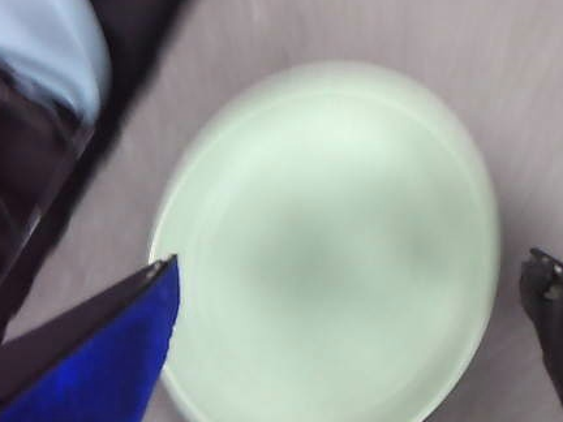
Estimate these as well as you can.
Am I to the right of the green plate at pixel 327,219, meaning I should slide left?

Yes

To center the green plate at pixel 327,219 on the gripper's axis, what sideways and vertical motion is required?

Aligning the claw with the green plate at pixel 327,219 in the gripper's own frame takes 1.6 centimetres to the left and 8.3 centimetres down.

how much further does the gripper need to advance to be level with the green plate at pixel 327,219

Ignoring sideways offset, the green plate at pixel 327,219 is ahead of the fingertips along the gripper's pointing direction by 19.7 centimetres.

